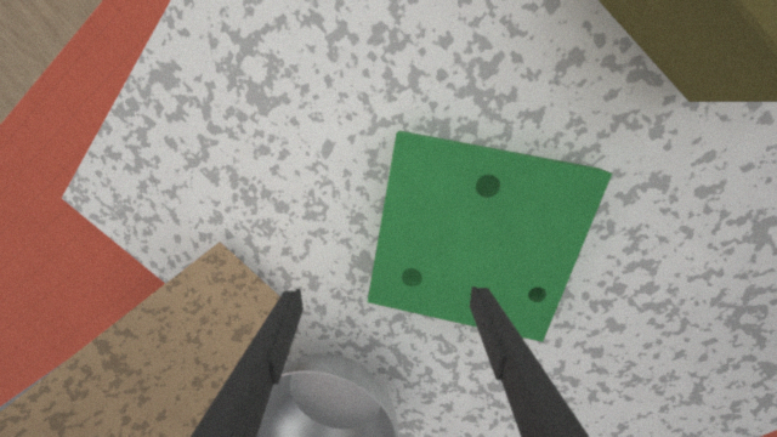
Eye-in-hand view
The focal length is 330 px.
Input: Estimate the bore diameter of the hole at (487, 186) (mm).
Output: 11
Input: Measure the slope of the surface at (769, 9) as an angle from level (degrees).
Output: 0
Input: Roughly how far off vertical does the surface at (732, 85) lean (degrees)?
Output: 0
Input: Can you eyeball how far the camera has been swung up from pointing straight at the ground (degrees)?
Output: 21
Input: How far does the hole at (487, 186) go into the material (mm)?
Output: 8
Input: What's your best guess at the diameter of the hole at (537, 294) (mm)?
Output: 9
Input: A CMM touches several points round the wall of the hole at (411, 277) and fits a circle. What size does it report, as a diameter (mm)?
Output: 11
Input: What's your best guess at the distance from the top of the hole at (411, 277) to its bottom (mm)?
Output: 6
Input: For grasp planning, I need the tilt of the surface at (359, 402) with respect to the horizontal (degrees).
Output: 0
